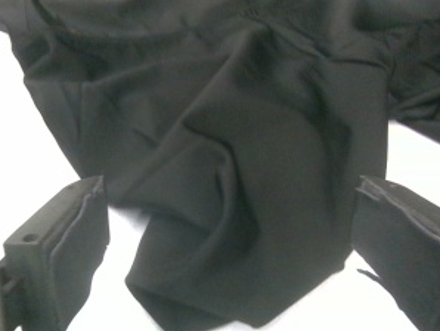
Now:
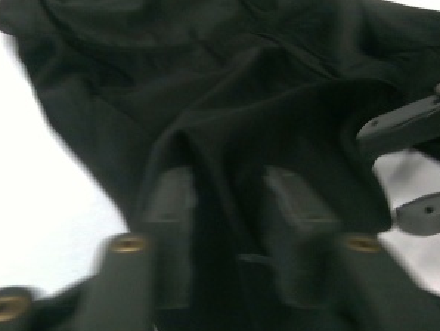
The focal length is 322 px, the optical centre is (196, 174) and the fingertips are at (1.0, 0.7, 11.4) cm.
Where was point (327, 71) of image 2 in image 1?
[319, 52]
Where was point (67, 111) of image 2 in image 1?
[57, 105]
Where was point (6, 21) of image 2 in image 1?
[1, 20]
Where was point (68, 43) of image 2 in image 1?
[58, 38]
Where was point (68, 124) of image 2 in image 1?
[59, 117]
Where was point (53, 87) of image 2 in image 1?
[43, 81]
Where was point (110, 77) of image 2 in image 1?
[100, 68]
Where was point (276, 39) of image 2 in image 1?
[267, 21]
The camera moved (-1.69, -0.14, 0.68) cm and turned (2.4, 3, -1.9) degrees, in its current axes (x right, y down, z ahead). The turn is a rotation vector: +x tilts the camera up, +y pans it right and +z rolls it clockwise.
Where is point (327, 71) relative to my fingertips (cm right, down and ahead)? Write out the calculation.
Same point in image 1: (319, 52)
Lens distortion: small
Without the rotation = (319, 52) rotated by (-2.4, -3, 1.9) degrees = (302, 73)
Shift in x = 302 - 327 = -25 px
Pixels from centre = 302 - 196 = 106 px
Depth = (focal length · move right - pixels from centre · move ahead) / shift = (322 · (-1.69) - 106 · 0.68) / (-25) = (-544.18 - 72.08) / (-25) = -616.26 / (-25) = 24.7 cm
Right of the camera = (x - centre x) · depth / focal length = (327 - 196) · 24.7 / 322 = 10.0 cm
Down from the camera = (y - centre y) · depth / focal length = (71 - 174) · 24.7 / 322 = -7.9 cm
From the fingertips = (right, down, depth) - fingertips = (10.0, -7.9, 24.7) - (1.0, 0.7, 11.4) = (9.0, -8.6, 13.3) cm
If I closed now, would that point be between the fingertips? no
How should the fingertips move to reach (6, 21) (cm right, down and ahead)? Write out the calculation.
Same point in image 1: (1, 20)
Lens distortion: small
Without the rotation = (1, 20) rotated by (-2.4, -3, 1.9) degrees = (-13, 25)
Shift in x = -13 - 6 = -19 px
Pixels from centre = -13 - 196 = -209 px
Depth = (focal length · move right - pixels from centre · move ahead) / shift = (322 · (-1.69) - (-209) · 0.68) / (-19) = (-544.18 - (-142.12)) / (-19) = -402.06 / (-19) = 21.2 cm
Right of the camera ≈ -12.7 cm
Down from the camera ≈ -10.2 cm
From the fingertips = (right, down, depth) - fingertips = (-12.7, -10.2, 21.2) - (1.0, 0.7, 11.4) = (-13.7, -10.9, 9.8) cm
If I closed now, would that point be between the fingertips? no
